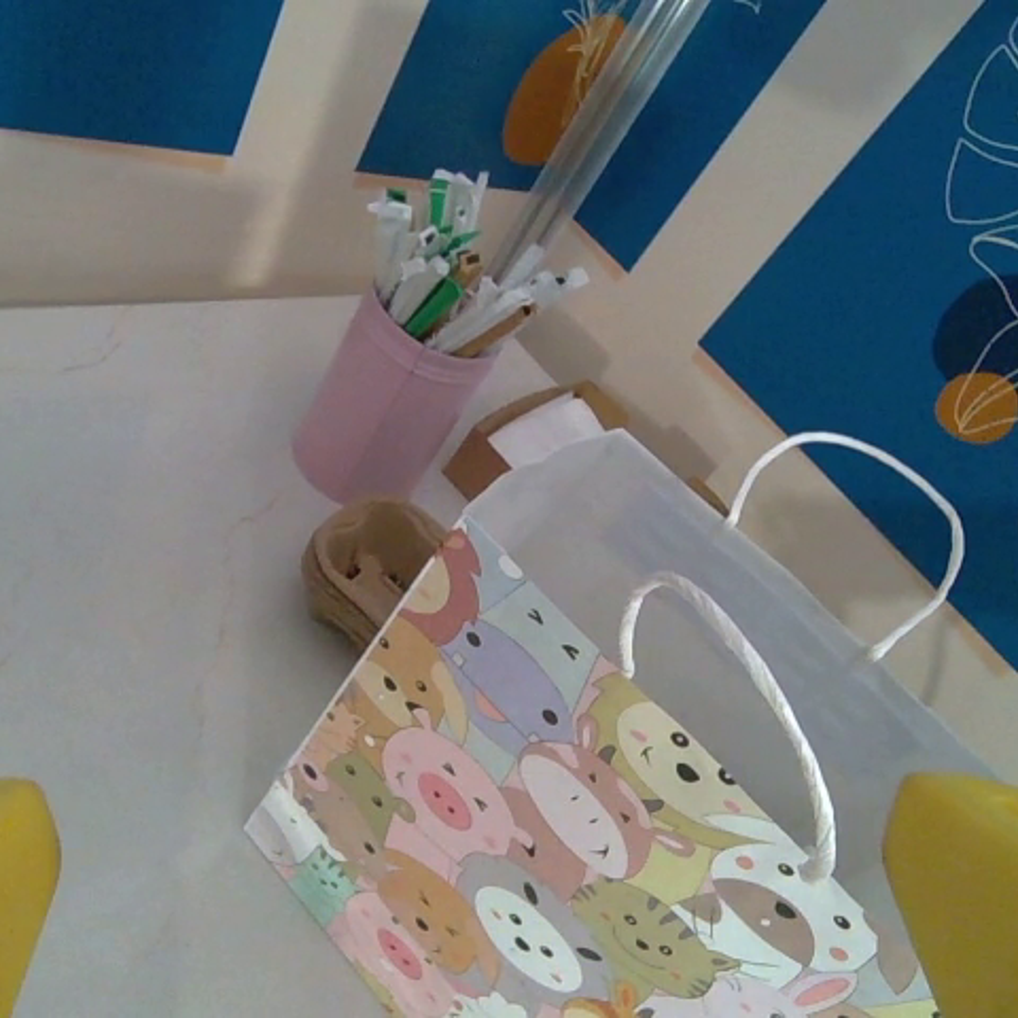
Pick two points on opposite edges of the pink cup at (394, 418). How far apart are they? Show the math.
True size ≈ 9.7 cm
Edge pixels: (324, 380), (441, 443)
Size in the image = √((441 − 324)² + (443 − 380)²) = 133 px
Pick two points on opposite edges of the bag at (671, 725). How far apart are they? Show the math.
True size ≈ 25.0 cm
Edge pixels: (317, 725), (940, 725)
Size in the image = 940 − 317 = 623 px
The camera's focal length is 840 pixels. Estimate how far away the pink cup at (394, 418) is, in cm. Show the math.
Depth = focal length × true size / size in the image = 840 × 9.7 / 133 = 61.3 cm
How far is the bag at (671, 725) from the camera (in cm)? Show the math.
Depth = focal length × true size / size in the image = 840 × 25.0 / 623 = 33.7 cm
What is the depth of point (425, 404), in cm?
57.4
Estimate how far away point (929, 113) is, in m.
0.682
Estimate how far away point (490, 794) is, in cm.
30.8
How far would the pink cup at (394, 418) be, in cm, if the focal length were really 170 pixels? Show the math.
Depth = focal length × true size / size in the image = 170 × 9.7 / 133 = 12.4 cm
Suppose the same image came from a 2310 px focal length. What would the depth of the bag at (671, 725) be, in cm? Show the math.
Depth = focal length × true size / size in the image = 2310 × 25.0 / 623 = 92.7 cm
